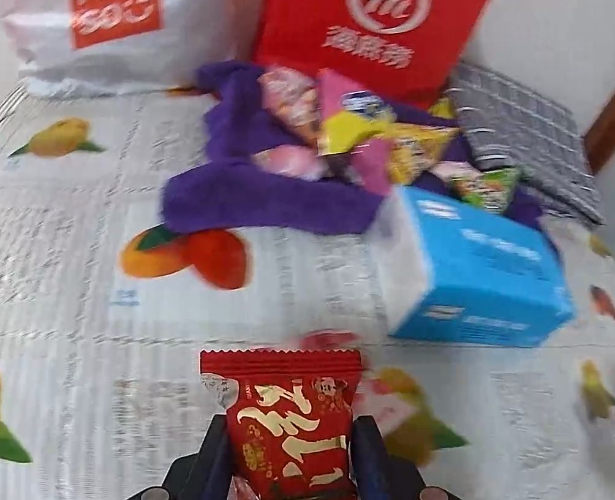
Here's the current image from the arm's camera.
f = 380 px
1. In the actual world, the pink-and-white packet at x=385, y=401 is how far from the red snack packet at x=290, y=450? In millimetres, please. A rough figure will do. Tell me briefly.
About 108 millimeters, straight-line.
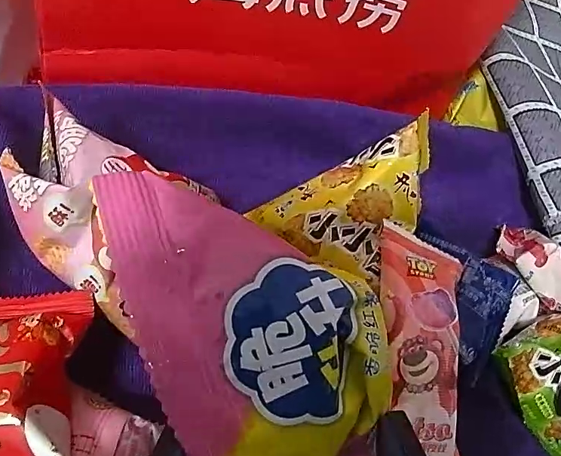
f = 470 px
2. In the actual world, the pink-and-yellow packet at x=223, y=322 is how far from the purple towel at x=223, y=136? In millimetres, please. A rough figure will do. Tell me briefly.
About 133 millimeters, straight-line.
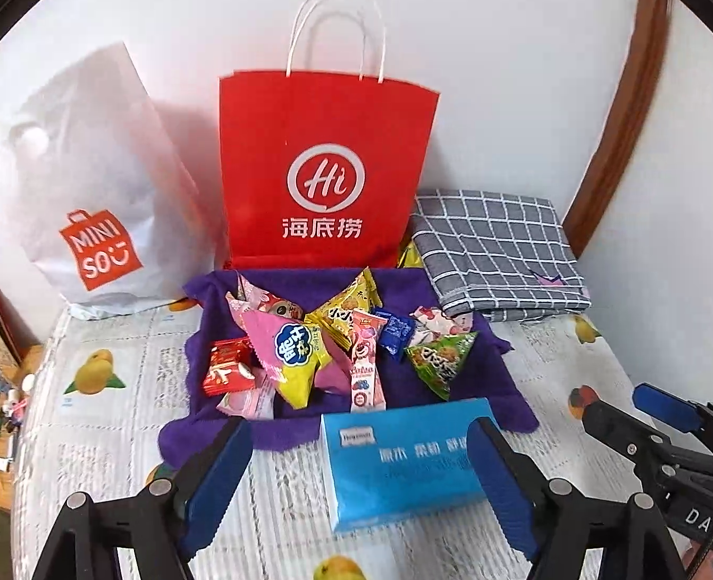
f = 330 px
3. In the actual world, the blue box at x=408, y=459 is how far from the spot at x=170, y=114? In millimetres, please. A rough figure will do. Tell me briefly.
About 475 millimeters, straight-line.
